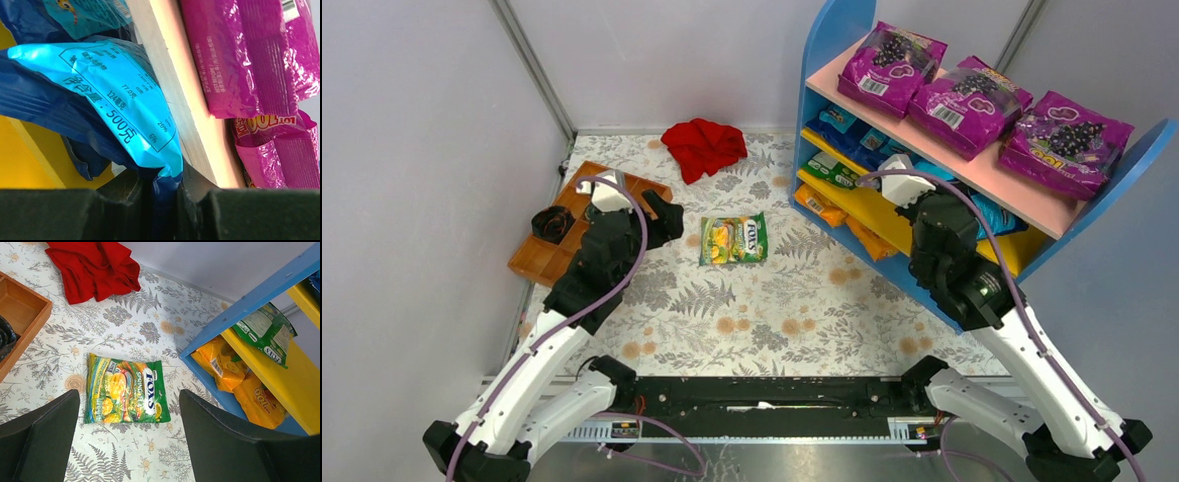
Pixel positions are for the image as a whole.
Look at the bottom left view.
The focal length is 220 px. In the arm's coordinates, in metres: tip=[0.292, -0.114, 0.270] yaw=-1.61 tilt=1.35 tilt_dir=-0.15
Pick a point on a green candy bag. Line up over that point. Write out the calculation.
Green candy bag: pixel (126, 394)
Where the gripper would land: (64, 435)
Gap right in the picture ≈ 0.102 m
Gap up in the picture ≈ 0.079 m
Picture right, in the arm's axes = (cos(yaw), sin(yaw)) = (cos(-1.61), sin(-1.61)) = (-0.039, -0.999)
Picture up, in the arm's axes = (-sin(yaw), cos(yaw)) = (0.999, -0.039)
Move = gap right · picture right + gap up · picture up = 0.102 · (-0.039, -0.999) + 0.079 · (0.999, -0.039) = (0.075, -0.105) m
Goal = tip + move = (0.292, -0.114) + (0.075, -0.105) = (0.367, -0.219) m
Distance to move = √(0.075² + (-0.105)²) = 0.129 m
Lined up before moving (within 0.02 m)? 0.129 ≥ 0.02, so no
